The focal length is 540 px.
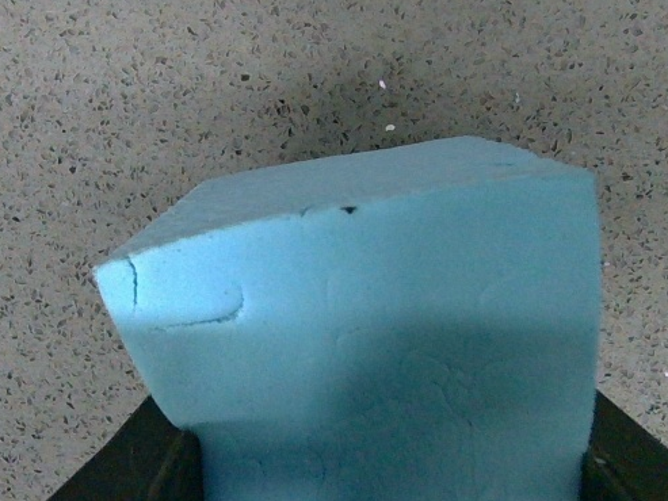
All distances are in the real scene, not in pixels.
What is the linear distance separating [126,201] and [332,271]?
15.3 centimetres

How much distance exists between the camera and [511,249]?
6.4cm

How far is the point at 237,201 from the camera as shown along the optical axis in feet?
0.270

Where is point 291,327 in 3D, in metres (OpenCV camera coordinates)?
(-0.005, 0.009, 0.066)

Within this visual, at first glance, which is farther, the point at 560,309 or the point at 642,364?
the point at 642,364

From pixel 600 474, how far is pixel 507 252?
0.096 feet

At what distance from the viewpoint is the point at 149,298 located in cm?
6.6

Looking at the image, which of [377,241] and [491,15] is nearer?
[377,241]

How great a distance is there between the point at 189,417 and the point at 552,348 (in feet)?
0.153

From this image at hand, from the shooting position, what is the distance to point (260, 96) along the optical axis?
19.3cm

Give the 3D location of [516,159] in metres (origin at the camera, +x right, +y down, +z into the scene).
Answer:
(0.025, -0.013, 0.076)

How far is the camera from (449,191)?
0.203 ft

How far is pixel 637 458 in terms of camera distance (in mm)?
69

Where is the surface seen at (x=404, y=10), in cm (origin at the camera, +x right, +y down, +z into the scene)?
(2.5, -8.6, 19.1)

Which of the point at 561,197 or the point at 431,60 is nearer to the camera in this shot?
the point at 561,197

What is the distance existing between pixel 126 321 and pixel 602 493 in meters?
0.061

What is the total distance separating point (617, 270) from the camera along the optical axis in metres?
0.202

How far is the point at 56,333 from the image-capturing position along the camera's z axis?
7.83 inches

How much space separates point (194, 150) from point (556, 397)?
0.158 metres

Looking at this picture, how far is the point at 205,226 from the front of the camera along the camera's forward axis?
67 millimetres
